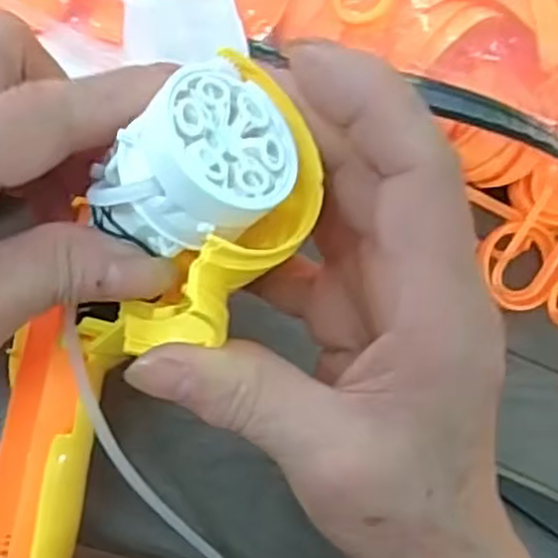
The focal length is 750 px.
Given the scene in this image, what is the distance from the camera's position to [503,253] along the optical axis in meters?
0.32

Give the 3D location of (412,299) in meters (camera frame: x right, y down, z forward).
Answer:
(0.028, 0.005, 0.171)

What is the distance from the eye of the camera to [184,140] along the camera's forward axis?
158mm

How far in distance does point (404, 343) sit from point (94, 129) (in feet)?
0.28

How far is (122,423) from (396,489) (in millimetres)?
129

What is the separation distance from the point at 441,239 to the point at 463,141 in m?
0.13

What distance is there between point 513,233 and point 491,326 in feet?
0.51

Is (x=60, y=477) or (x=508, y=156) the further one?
(x=508, y=156)

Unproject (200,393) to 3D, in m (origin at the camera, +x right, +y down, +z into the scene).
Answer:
(-0.019, 0.027, 0.174)

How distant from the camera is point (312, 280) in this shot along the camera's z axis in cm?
22.5

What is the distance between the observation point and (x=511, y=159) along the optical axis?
299 millimetres

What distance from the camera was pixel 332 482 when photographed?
173mm

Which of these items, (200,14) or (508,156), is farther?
(508,156)

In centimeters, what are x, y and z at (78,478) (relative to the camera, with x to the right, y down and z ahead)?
(-6.1, 6.0, 21.5)

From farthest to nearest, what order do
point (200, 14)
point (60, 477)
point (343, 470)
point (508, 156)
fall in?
point (508, 156)
point (200, 14)
point (60, 477)
point (343, 470)

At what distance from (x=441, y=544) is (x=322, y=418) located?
0.144 ft

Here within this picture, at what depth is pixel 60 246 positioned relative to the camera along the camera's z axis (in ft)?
0.59

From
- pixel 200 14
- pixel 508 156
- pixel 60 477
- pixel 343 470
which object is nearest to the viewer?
pixel 343 470

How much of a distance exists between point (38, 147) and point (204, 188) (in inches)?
1.57

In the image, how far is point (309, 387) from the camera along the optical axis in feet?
0.58

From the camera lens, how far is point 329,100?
0.573 feet

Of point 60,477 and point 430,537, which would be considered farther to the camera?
point 60,477

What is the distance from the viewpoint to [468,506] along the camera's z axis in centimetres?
18.4
